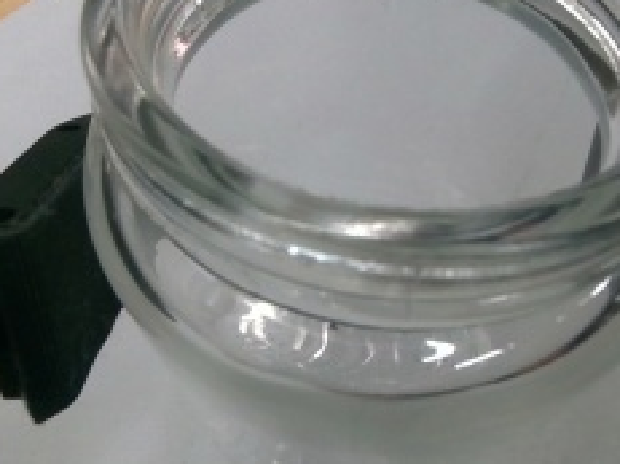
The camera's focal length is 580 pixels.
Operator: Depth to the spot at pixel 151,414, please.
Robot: ~20.5 centimetres.
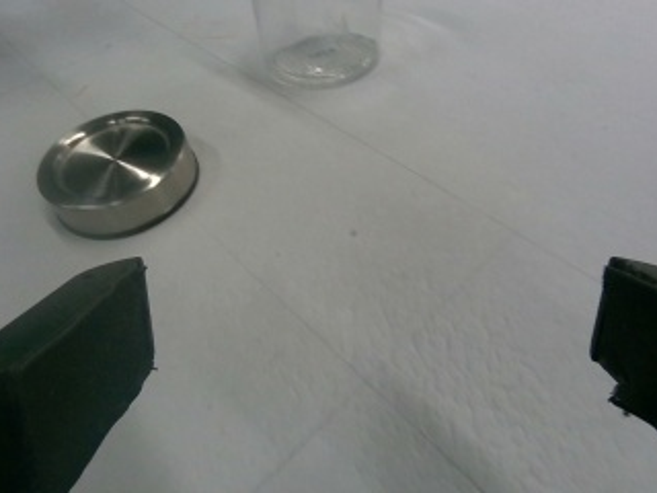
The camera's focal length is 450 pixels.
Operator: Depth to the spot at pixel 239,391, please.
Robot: ~16.0 centimetres.
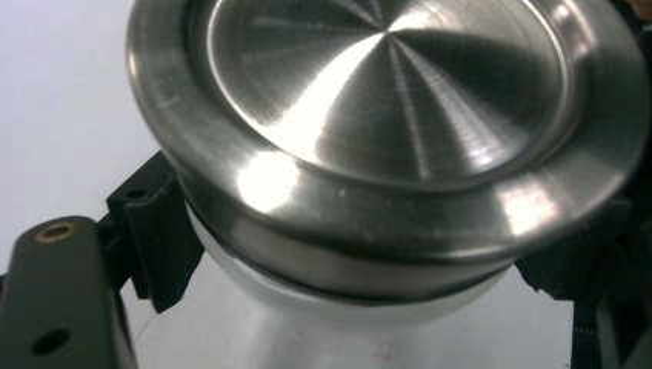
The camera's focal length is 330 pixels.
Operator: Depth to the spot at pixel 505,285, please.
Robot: ~18.6 centimetres.
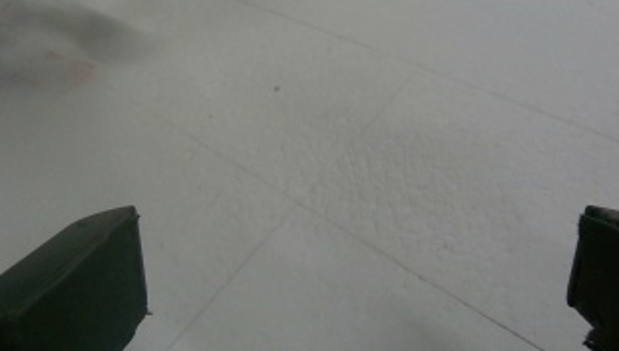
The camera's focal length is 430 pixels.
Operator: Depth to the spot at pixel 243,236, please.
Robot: ~16.6 centimetres.
